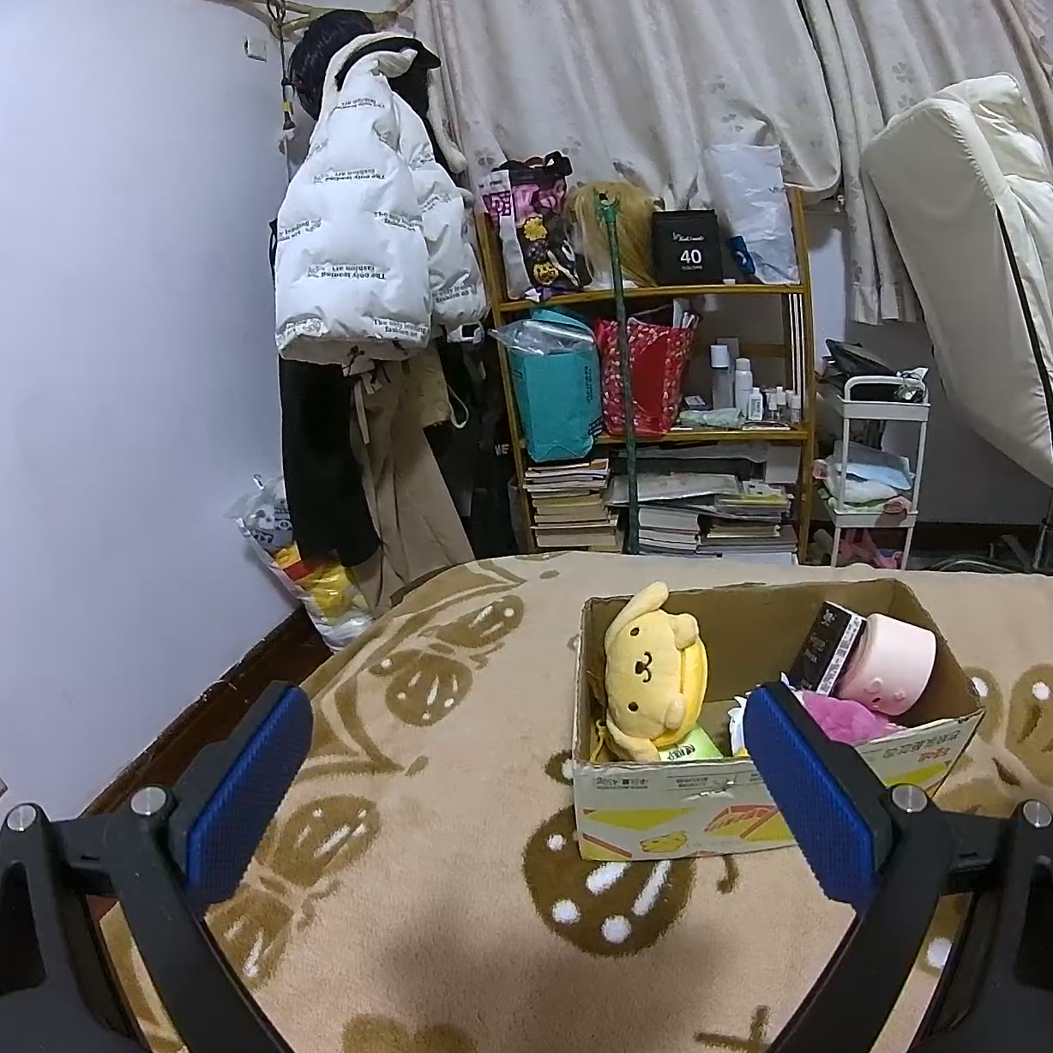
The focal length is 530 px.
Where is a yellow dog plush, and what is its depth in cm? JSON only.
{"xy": [657, 658], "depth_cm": 30.7}
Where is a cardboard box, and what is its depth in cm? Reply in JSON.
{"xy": [666, 809], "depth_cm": 24.5}
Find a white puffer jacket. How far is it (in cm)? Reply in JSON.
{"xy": [376, 264], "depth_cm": 78.6}
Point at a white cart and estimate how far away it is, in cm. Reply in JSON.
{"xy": [847, 407], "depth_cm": 84.6}
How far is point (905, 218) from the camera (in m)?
0.751
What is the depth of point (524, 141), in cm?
105.8
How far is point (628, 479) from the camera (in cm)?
119.7
